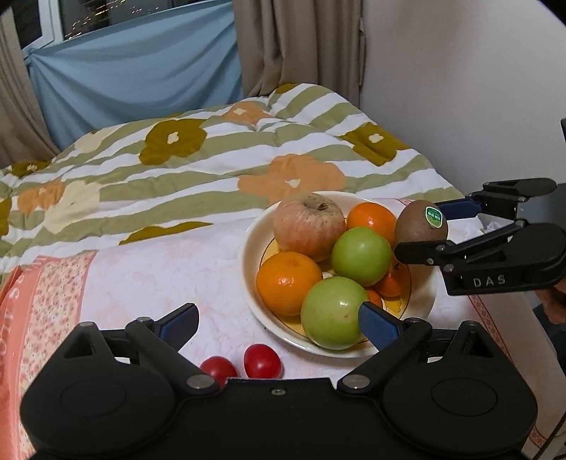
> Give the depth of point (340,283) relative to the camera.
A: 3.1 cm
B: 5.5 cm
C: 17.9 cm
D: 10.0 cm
C
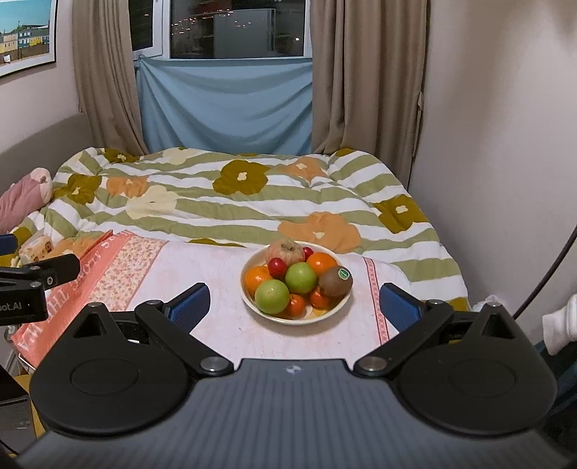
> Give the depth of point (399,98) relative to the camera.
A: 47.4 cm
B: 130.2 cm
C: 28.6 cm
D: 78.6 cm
B
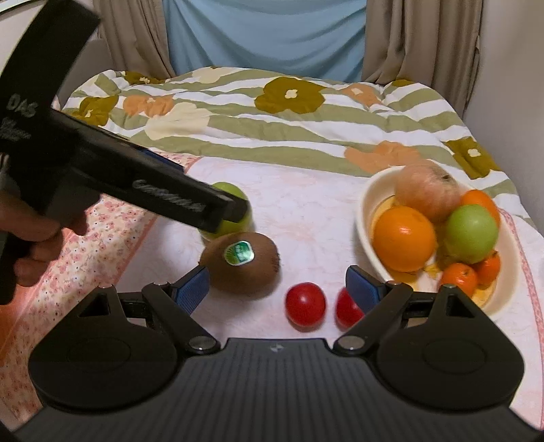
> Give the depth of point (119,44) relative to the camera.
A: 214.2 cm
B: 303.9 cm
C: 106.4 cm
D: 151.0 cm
C
